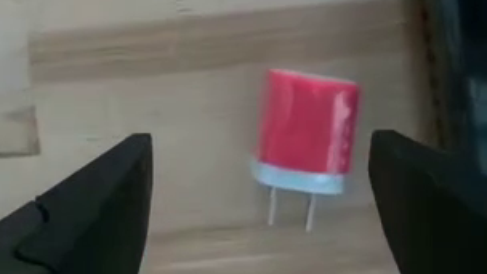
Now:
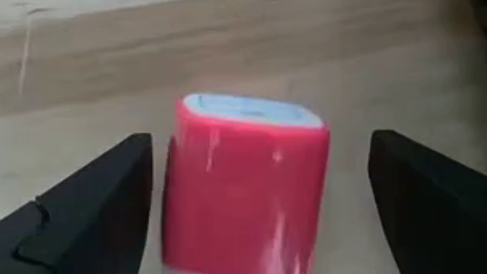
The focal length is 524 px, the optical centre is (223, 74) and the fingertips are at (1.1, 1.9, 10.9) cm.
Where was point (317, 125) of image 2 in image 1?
[353, 83]
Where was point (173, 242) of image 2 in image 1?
[265, 147]
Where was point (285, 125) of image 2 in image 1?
[336, 82]
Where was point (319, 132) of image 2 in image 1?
[354, 87]
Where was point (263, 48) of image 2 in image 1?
[314, 43]
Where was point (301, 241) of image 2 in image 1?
[344, 149]
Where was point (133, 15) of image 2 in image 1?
[241, 17]
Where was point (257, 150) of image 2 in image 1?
[321, 92]
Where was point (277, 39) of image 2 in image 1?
[322, 37]
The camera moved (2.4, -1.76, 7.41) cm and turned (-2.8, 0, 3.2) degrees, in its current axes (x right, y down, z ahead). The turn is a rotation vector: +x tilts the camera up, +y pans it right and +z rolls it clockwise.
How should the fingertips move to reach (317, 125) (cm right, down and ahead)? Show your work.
In image 1: (353, 83)
Lens distortion: small
Without the rotation = (353, 83) rotated by (2.8, 0, -3.2) degrees = (353, 50)
Disparity in y = 50 - 125 = -75 px
Pixels from centre = 50 - 74 = -24 px
Depth = (focal length × move down - pixels from centre × move ahead) / disparity = (524 × (-1.76) - (-24) × 7.41) / (-75) = (-922.24 - (-177.84)) / (-75) = -744.4 / (-75) = 9.9 cm
Right of the camera = (x - centre x) × depth / focal length = (317 - 223) × 9.9 / 524 = 1.8 cm
Down from the camera = (y - centre y) × depth / focal length = (125 - 74) × 9.9 / 524 = 1.0 cm
Offset = (right, down, depth) - fingertips = (1.8, 1.0, 9.9) - (1.1, 1.9, 10.9) = (0.7, -0.9, -1.0) cm
Is that point where the fingertips would close? maybe
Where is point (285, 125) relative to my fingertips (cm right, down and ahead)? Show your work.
In image 1: (336, 82)
Lens distortion: small
Without the rotation = (336, 82) rotated by (2.8, 0, -3.2) degrees = (336, 50)
Disparity in y = 50 - 125 = -75 px
Pixels from centre = 50 - 74 = -24 px
Depth = (focal length × move down - pixels from centre × move ahead) / disparity = (524 × (-1.76) - (-24) × 7.41) / (-75) = (-922.24 - (-177.84)) / (-75) = -744.4 / (-75) = 9.9 cm
Right of the camera = (x - centre x) × depth / focal length = (285 - 223) × 9.9 / 524 = 1.2 cm
Down from the camera = (y - centre y) × depth / focal length = (125 - 74) × 9.9 / 524 = 1.0 cm
Offset = (right, down, depth) - fingertips = (1.2, 1.0, 9.9) - (1.1, 1.9, 10.9) = (0.1, -0.9, -1.0) cm
Is that point where the fingertips would close? maybe
